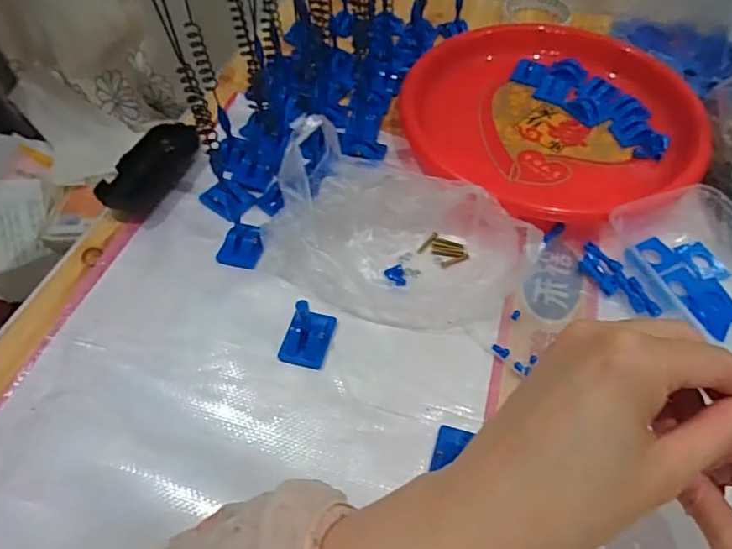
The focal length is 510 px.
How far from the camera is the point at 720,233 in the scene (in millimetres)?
438

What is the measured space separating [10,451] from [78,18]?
89.7 cm

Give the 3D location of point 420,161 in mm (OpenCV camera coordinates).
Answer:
(55, -111, 502)

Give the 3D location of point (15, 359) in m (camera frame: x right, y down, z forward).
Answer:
(-0.258, 0.063, 0.396)

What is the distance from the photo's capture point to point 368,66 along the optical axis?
23.44 inches

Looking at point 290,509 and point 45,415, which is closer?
point 290,509

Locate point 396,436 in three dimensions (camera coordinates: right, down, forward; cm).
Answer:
(2.2, 11.1, 35.2)

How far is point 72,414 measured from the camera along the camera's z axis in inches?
14.40

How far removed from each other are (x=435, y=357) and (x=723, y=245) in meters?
0.282

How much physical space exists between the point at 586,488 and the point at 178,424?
283mm

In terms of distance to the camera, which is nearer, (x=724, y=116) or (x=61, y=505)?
(x=61, y=505)

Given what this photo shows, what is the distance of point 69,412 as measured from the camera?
0.367 m

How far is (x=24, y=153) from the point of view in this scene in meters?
1.109

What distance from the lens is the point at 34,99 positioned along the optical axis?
3.532 feet

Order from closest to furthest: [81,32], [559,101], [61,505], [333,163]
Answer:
[61,505] → [333,163] → [559,101] → [81,32]

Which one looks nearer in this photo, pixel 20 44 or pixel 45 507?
pixel 45 507

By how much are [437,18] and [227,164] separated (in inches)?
15.03

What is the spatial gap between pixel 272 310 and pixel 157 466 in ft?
0.446

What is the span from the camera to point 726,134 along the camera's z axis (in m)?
0.463

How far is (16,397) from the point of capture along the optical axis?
376mm

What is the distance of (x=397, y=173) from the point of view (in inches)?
17.87

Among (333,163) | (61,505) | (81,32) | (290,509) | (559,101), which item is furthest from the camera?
(81,32)

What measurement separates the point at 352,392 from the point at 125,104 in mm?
990
